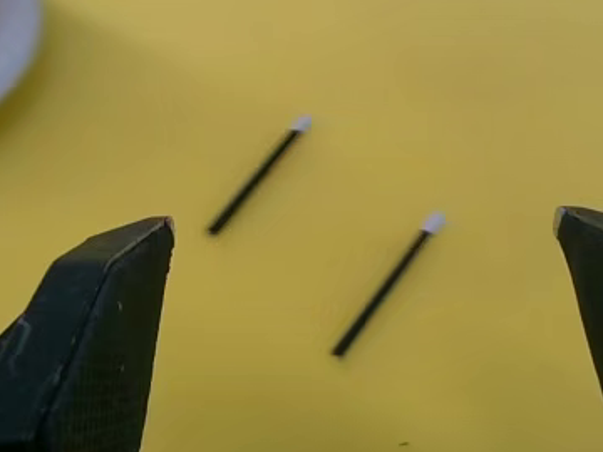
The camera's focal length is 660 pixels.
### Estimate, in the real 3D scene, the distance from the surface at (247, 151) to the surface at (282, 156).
11 millimetres.

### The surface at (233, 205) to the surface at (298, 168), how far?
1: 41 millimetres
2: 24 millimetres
2: 24 millimetres

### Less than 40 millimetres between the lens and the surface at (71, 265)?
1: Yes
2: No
2: No

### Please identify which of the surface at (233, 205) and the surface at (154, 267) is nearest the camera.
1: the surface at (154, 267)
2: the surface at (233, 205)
1: the surface at (154, 267)

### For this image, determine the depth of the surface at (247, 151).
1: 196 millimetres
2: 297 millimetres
1: 196 millimetres

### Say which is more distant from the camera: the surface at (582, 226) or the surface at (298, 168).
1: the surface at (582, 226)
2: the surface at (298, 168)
2: the surface at (298, 168)

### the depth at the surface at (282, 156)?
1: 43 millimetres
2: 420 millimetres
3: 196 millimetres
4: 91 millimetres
3: 196 millimetres

